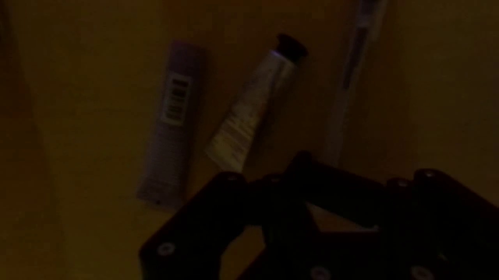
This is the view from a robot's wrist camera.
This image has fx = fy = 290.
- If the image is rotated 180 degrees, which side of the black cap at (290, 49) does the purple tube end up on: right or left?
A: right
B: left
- A
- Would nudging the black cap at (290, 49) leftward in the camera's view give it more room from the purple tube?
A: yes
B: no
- B
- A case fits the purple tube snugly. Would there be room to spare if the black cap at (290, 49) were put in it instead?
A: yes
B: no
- A
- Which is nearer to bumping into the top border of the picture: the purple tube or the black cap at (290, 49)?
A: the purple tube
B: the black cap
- B
